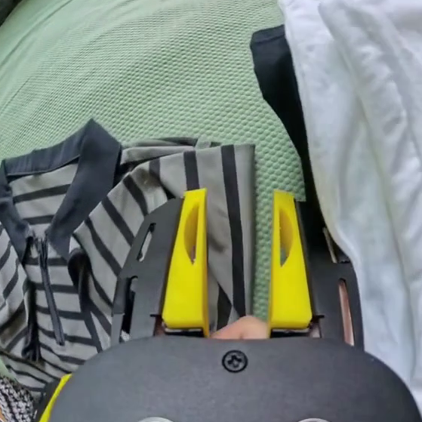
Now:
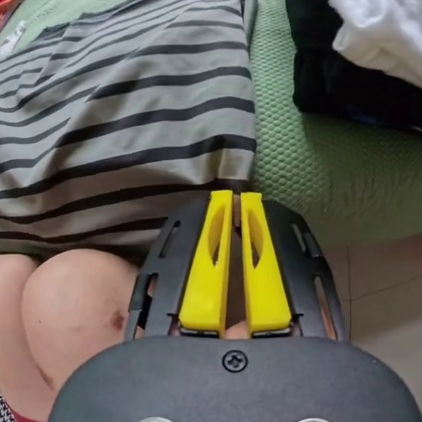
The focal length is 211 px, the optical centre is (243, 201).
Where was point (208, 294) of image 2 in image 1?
moved
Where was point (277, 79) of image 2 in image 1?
hidden
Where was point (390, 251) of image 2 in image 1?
hidden
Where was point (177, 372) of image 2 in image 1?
on the gripper
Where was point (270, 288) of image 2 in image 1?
moved
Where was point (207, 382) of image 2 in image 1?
on the gripper
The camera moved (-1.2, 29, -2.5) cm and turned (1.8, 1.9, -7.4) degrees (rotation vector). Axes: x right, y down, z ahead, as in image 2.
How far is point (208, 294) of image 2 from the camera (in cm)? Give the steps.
Match in image 1: it moved, so can't triangulate
Depth by eye ≈ 6.8 cm
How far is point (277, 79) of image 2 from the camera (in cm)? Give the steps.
Match in image 1: hidden, so can't triangulate
Depth by eye ≈ 19.2 cm
